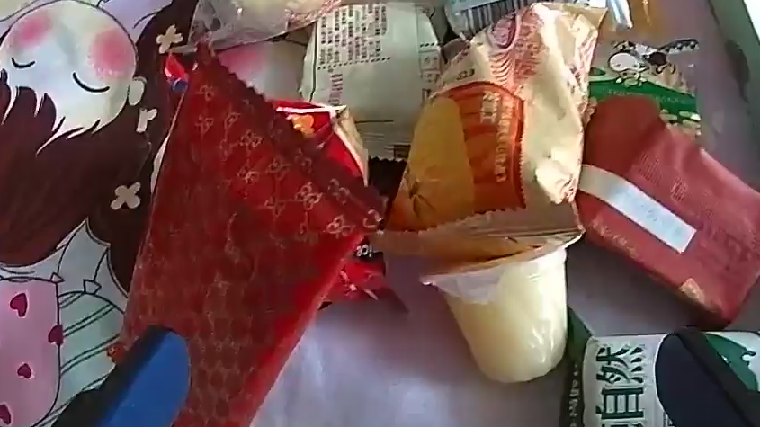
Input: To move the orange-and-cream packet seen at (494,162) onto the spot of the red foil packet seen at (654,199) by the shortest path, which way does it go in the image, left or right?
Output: right
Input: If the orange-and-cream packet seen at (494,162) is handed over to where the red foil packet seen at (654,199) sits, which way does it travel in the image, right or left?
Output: right
